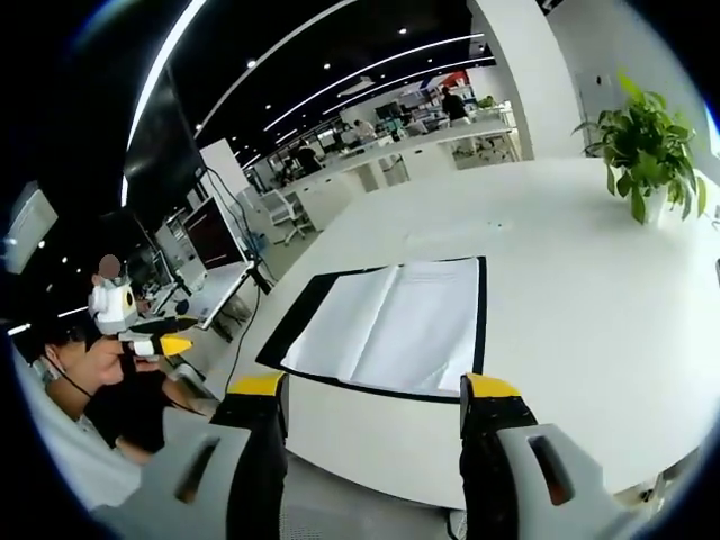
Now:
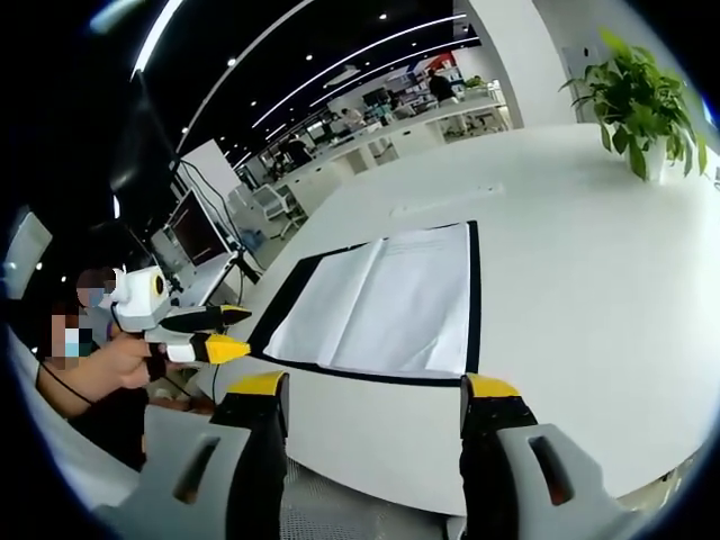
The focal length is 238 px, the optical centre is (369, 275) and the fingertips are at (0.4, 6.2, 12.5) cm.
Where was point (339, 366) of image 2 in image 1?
[358, 382]
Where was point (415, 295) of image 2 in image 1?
[429, 322]
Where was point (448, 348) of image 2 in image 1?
[458, 371]
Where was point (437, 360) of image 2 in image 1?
[447, 381]
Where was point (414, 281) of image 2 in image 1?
[429, 310]
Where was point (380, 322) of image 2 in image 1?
[397, 344]
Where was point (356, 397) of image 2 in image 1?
[372, 410]
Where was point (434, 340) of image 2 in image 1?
[446, 364]
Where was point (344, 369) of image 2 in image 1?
[364, 385]
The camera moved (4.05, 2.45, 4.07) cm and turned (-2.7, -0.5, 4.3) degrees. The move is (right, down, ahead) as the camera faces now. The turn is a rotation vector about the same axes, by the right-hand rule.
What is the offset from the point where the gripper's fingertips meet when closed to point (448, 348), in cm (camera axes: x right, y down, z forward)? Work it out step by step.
Match in image 1: (458, 371)
Lens distortion: too large to triangulate
Depth by eye ≈ 25.5 cm
Right of the camera ≈ 9.0 cm
Down from the camera ≈ 8.4 cm
Offset = (right, down, depth) - fingertips = (9.0, 8.4, 25.5) - (0.4, 6.2, 12.5) = (8.6, 2.2, 13.0) cm
Between the fingers? no
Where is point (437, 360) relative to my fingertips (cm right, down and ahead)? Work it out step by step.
Match in image 1: (447, 381)
Lens distortion: too large to triangulate
Depth by eye ≈ 25.1 cm
Right of the camera ≈ 7.6 cm
Down from the camera ≈ 9.8 cm
Offset = (right, down, depth) - fingertips = (7.6, 9.8, 25.1) - (0.4, 6.2, 12.5) = (7.2, 3.6, 12.6) cm
Between the fingers? no
